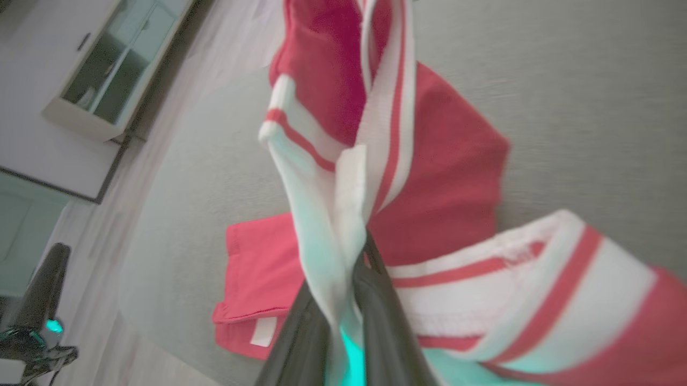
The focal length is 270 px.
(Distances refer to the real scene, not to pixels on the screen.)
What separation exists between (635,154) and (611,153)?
0.012 m

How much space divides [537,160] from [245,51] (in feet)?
5.598

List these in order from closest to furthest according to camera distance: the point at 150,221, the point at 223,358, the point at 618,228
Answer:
the point at 618,228, the point at 223,358, the point at 150,221

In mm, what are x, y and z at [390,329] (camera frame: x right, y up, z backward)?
(11, -27, -61)

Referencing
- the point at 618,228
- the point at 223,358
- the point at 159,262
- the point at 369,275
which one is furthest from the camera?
the point at 159,262

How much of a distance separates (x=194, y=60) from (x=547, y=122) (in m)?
2.355

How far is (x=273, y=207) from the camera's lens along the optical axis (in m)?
0.305

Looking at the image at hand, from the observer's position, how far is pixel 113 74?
1.655m

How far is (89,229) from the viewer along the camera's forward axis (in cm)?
181.0

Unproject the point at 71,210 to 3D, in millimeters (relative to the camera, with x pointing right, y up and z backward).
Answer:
(-2396, 34, -2229)

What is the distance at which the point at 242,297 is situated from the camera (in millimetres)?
279

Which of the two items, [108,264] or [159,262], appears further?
[108,264]

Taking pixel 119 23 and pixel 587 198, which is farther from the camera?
pixel 119 23

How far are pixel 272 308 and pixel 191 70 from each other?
7.168 feet

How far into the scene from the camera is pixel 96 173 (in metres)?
1.792

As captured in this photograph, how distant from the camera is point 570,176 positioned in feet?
0.551

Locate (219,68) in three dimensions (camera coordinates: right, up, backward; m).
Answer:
(-0.755, 0.886, -1.582)

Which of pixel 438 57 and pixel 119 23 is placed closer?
pixel 438 57

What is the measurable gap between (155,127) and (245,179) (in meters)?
1.942

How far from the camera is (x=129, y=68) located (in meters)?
1.739

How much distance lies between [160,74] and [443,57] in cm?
272.8

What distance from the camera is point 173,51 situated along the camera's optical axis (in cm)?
220.7

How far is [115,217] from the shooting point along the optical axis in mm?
1622
